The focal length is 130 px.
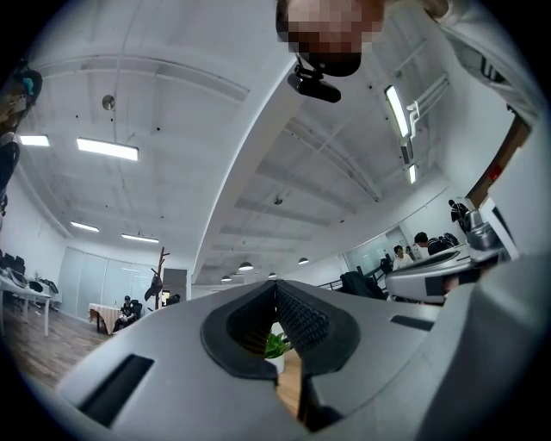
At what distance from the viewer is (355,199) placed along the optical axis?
4.473 m

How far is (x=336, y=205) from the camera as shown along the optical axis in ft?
14.201

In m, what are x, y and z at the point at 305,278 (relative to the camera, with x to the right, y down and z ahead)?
(1.706, 3.402, 6.914)

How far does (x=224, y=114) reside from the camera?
62.91 inches

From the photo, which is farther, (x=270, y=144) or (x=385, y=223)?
(x=385, y=223)

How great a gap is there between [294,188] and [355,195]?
256.6 cm

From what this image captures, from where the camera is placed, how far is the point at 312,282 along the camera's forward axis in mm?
6565

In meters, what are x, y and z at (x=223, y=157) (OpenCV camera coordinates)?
(-0.983, -1.176, 2.235)

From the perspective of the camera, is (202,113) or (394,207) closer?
(202,113)

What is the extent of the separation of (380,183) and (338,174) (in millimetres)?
2133

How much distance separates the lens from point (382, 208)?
4839 mm

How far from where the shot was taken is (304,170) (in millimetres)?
2926

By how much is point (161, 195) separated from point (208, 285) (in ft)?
16.403

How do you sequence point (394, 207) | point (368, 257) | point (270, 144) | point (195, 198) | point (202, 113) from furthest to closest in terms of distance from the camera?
point (368, 257) > point (394, 207) > point (195, 198) > point (202, 113) > point (270, 144)

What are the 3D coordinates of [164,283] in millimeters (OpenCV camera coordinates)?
(-3764, 2216, 3367)

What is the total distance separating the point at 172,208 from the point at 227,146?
2.383 meters

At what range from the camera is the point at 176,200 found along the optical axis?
280.6 centimetres

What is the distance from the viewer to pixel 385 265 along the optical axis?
7.916 ft

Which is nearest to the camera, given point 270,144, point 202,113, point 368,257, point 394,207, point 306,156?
point 270,144

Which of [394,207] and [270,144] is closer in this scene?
[270,144]

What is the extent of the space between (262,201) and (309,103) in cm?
253.8

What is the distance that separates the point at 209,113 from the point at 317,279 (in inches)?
302.86

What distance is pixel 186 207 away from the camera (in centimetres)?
308.4
